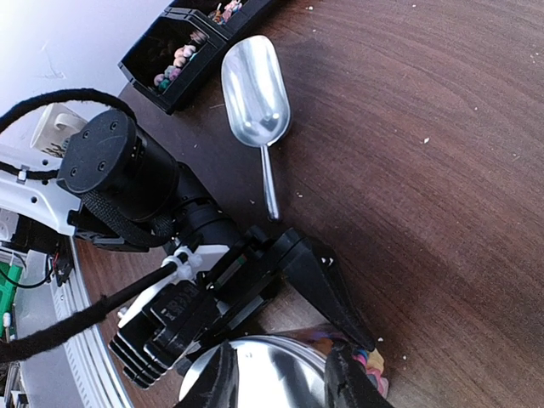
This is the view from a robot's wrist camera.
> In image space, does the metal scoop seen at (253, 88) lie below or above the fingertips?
above
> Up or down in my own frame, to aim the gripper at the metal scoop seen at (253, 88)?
up
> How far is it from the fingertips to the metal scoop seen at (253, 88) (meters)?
0.225
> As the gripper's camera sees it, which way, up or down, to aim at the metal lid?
down
